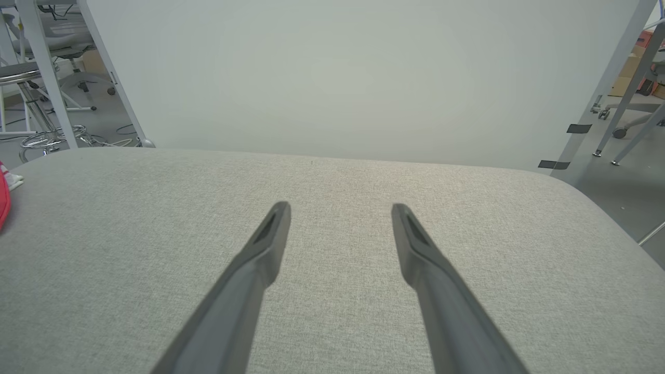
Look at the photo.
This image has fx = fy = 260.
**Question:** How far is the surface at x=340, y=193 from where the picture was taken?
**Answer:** approximately 14.3 in

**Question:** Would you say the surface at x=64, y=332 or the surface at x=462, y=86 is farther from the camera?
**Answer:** the surface at x=462, y=86

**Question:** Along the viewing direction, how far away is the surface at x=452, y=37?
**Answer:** approximately 19.2 in

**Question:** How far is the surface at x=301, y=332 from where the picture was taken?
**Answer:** approximately 8.2 in

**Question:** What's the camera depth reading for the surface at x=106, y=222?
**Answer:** approximately 12.4 in

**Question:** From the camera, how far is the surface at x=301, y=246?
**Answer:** approximately 11.0 in

